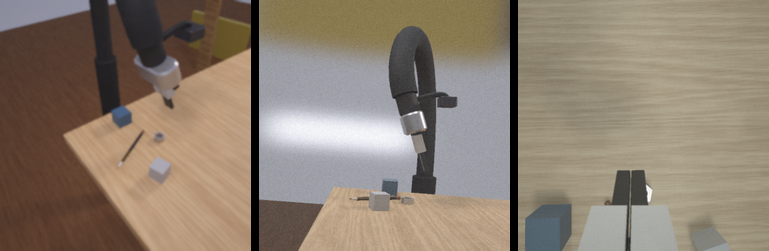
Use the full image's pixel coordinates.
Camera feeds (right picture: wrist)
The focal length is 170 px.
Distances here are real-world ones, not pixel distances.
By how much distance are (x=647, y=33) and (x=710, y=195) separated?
0.247 meters

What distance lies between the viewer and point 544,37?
234 mm

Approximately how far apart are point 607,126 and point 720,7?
23.8 centimetres

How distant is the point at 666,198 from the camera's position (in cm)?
23.7

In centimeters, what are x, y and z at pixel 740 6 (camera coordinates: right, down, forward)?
(14.0, -17.4, 25.7)

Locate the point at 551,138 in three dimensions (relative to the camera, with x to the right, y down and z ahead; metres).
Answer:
(-0.130, 0.019, 0.228)

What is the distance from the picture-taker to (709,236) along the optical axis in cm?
22.3

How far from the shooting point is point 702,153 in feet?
0.799

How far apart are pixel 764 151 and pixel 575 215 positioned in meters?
0.277

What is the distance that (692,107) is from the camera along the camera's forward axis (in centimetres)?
24.5

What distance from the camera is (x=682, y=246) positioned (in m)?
0.236

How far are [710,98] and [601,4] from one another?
0.208 meters

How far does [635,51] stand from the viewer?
0.796 ft

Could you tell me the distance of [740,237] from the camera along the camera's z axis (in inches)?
9.53

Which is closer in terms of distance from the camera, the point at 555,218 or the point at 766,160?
the point at 555,218

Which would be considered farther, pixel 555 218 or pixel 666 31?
pixel 666 31
